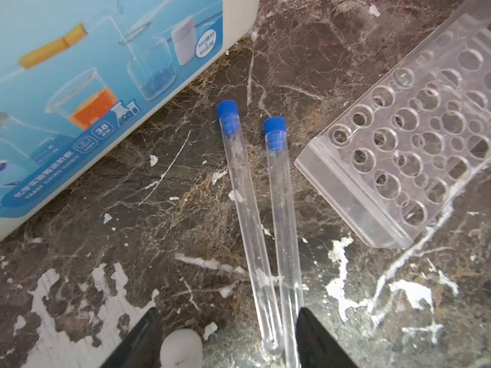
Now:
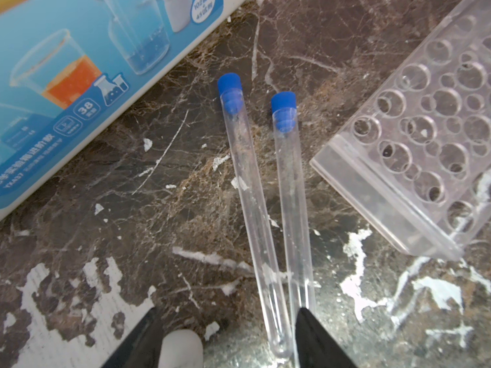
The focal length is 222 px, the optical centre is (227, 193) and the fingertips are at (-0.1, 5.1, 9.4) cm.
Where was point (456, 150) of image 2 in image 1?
[419, 162]
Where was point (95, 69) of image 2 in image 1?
[113, 97]
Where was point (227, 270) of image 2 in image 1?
[224, 274]
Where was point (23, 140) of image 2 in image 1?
[47, 157]
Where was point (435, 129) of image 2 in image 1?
[401, 144]
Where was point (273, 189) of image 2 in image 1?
[266, 201]
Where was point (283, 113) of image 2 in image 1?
[274, 135]
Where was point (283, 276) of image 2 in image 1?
[275, 280]
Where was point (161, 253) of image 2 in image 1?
[165, 259]
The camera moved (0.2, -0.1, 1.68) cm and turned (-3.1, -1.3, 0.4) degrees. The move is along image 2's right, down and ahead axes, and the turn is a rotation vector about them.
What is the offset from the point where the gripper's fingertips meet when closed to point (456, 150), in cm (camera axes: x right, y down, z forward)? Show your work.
Match in image 1: (419, 162)
Lens distortion: small
Without the rotation = (419, 162) rotated by (3.1, 1.3, -0.4) degrees = (430, 147)
Shift in x = 430 - 456 = -26 px
Pixels from centre = 430 - 227 = 203 px
Depth = (focal length * move right - pixels from centre * move ahead) / shift = (222 * 0.2 - 203 * 1.68) / (-26) = (44.4 - 341.04) / (-26) = -296.64 / (-26) = 11.4 cm
Right of the camera = (x - centre x) * depth / focal length = (456 - 227) * 11.4 / 222 = 11.8 cm
Down from the camera = (y - centre y) * depth / focal length = (150 - 193) * 11.4 / 222 = -2.2 cm
Offset = (right, down, depth) - fingertips = (11.8, -2.2, 11.4) - (-0.1, 5.1, 9.4) = (11.9, -7.3, 2.0) cm
Would closing now pinch that exact spot? no
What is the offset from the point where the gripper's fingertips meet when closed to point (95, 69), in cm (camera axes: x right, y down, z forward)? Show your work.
Match in image 1: (113, 97)
Lens distortion: small
Without the rotation = (113, 97) rotated by (3.1, 1.3, -0.4) degrees = (116, 84)
Shift in x = 116 - 95 = 21 px
Pixels from centre = 116 - 227 = -111 px
Depth = (focal length * move right - pixels from centre * move ahead) / shift = (222 * 0.2 - (-111) * 1.68) / 21 = (44.4 - (-186.48)) / 21 = 230.88 / 21 = 11.0 cm
Right of the camera: about -6.5 cm
Down from the camera: about -5.8 cm
Offset = (right, down, depth) - fingertips = (-6.5, -5.8, 11.0) - (-0.1, 5.1, 9.4) = (-6.4, -10.9, 1.6) cm
Would closing now pinch that exact spot? no
